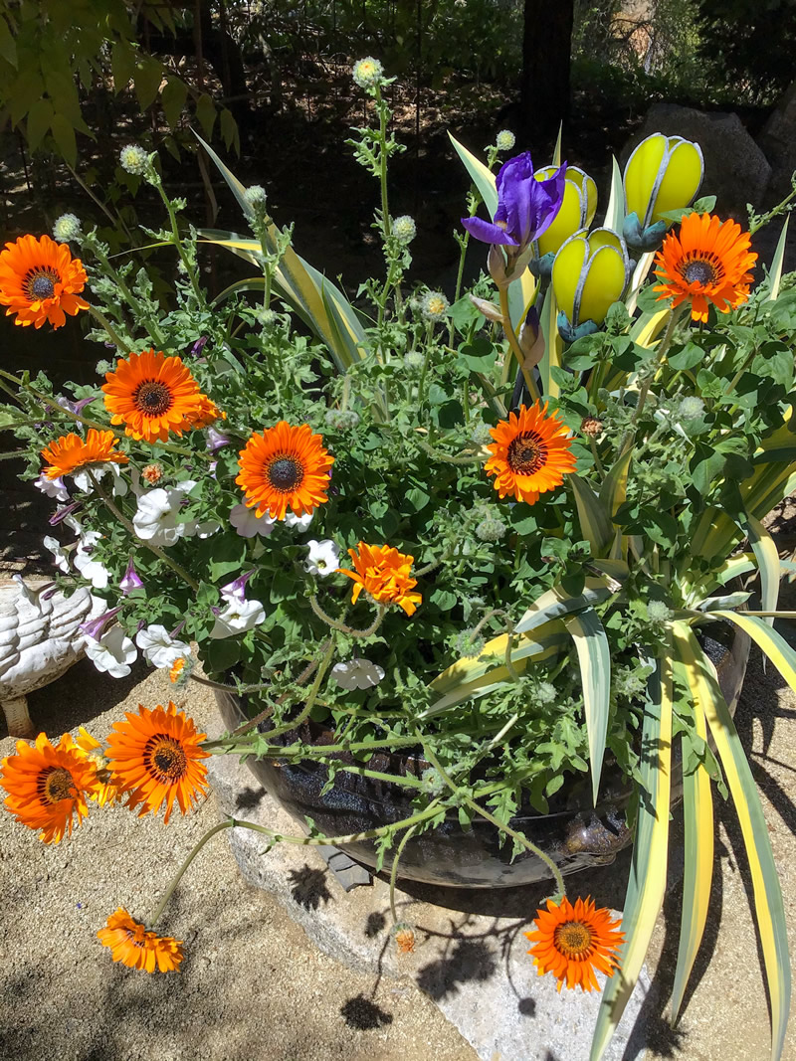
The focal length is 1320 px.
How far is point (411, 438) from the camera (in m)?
1.06
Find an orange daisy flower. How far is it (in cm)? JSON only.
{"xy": [158, 760], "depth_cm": 92.9}
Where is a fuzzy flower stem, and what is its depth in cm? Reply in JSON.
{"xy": [495, 820], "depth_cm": 102.1}
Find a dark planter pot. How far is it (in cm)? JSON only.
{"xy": [449, 839], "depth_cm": 114.5}
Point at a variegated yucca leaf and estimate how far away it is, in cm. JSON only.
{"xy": [695, 857], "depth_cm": 116.0}
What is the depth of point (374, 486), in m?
1.08
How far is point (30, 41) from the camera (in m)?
1.55
